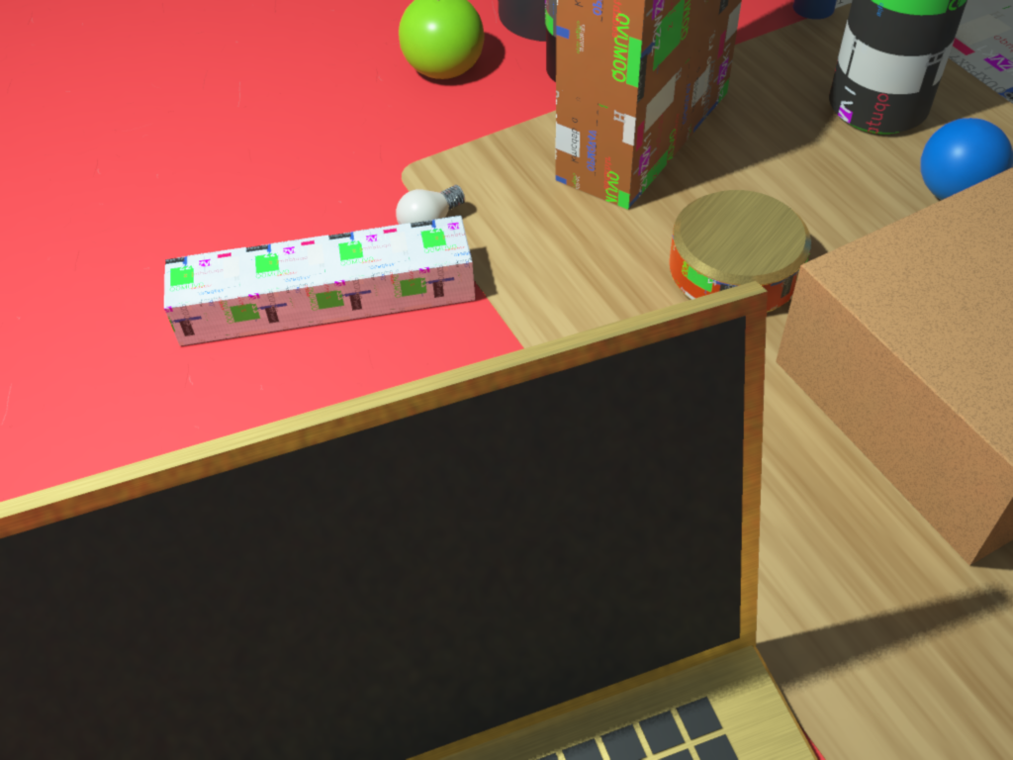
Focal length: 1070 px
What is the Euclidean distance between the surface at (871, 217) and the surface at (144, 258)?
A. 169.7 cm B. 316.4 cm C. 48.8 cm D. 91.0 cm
C
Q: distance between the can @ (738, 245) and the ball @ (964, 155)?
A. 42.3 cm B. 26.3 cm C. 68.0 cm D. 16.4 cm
D
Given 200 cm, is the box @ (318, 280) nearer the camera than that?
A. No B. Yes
B
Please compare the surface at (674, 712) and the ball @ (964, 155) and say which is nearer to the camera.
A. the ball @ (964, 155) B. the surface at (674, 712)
B
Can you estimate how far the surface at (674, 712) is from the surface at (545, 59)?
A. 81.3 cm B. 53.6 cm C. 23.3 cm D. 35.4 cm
B
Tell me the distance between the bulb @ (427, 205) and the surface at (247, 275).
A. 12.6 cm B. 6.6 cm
A
